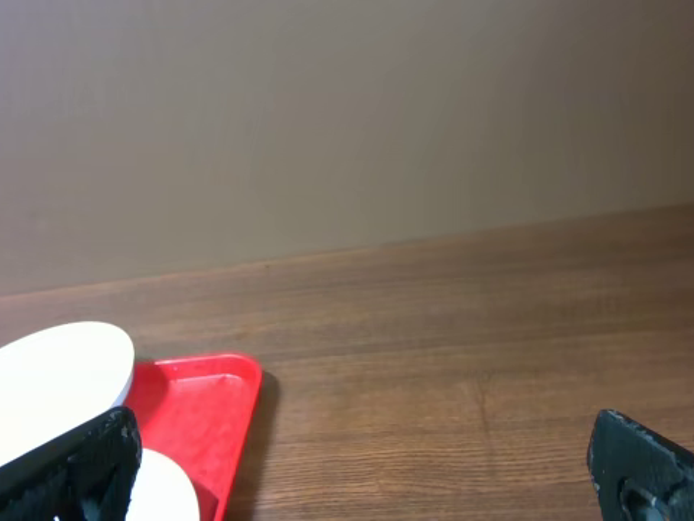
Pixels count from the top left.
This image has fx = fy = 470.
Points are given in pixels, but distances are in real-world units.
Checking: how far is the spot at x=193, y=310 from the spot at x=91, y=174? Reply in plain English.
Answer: Around 222 millimeters.
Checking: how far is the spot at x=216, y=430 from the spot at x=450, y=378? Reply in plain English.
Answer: Around 185 millimeters.
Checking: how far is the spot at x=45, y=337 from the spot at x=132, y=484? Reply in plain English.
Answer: Around 444 millimeters.
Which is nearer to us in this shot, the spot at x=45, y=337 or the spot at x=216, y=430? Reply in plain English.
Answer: The spot at x=216, y=430 is the nearer one.
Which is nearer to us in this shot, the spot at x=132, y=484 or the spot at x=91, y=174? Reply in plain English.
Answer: The spot at x=132, y=484, it seems.
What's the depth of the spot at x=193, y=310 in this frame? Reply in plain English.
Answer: The camera is 546 millimeters from the spot at x=193, y=310.
